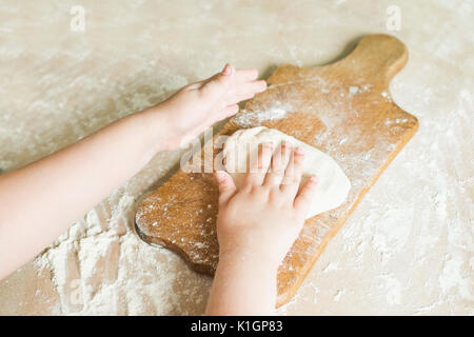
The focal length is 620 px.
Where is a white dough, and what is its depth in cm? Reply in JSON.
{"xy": [312, 164], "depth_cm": 63.2}
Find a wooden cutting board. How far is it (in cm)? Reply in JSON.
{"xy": [313, 119], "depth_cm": 67.9}
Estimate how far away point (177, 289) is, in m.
0.60
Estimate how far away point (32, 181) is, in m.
0.56
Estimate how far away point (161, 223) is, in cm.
61.2
